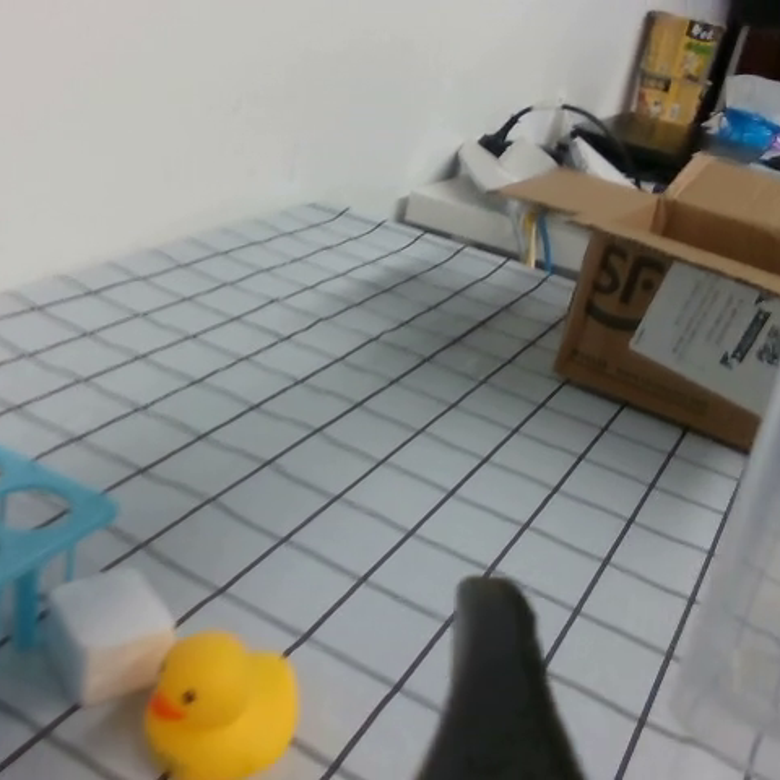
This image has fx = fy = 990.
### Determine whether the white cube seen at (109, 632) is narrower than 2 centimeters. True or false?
false

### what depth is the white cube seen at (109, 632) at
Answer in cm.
31.6 centimeters

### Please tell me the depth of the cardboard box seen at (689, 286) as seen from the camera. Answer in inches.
22.8 inches

